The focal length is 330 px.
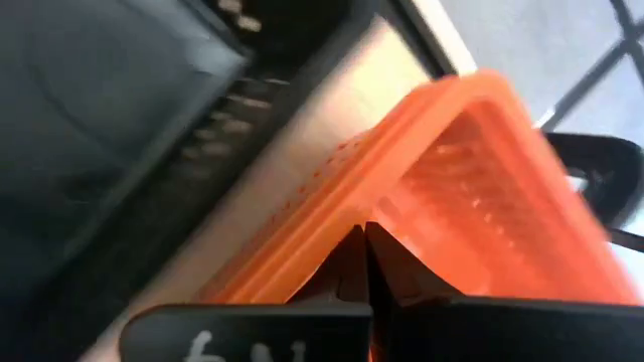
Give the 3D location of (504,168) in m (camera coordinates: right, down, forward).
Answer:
(0.063, -0.005, 0.115)

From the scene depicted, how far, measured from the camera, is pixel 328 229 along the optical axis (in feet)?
0.28

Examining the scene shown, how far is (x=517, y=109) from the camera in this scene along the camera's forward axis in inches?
4.07

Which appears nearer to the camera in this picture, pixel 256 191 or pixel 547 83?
pixel 256 191

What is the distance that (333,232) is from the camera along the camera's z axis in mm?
88

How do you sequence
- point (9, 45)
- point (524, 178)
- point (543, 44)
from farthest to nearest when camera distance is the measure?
point (543, 44) → point (524, 178) → point (9, 45)

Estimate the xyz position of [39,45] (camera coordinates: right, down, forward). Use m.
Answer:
(-0.083, -0.040, 0.094)

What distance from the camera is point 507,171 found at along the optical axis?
116 mm

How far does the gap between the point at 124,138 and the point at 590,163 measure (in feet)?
0.86

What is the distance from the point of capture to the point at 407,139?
9.0 cm

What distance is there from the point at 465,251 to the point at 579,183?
106mm

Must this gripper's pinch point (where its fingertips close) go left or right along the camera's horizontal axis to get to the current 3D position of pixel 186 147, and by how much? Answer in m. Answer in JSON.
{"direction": "left", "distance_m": 0.058}

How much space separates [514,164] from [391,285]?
0.243ft

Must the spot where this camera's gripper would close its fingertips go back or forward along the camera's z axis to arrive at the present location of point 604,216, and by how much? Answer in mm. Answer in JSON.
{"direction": "forward", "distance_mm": 82}

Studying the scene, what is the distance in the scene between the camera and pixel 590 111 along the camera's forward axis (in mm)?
1259

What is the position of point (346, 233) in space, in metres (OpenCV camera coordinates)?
(0.005, 0.014, 0.090)

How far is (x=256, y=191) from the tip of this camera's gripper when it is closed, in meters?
0.05

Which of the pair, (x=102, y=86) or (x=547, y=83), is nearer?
(x=102, y=86)

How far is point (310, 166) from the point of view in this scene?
0.14 metres

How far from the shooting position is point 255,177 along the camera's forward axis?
0.422 ft

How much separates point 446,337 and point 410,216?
0.11 m

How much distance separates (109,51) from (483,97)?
115mm

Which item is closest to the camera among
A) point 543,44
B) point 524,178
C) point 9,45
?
point 9,45

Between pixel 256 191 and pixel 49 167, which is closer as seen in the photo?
pixel 49 167

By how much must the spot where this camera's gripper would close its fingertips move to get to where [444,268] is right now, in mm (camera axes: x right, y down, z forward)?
(50, 25, 58)

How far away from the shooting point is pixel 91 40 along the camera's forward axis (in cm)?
9.7

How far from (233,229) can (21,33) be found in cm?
8.7
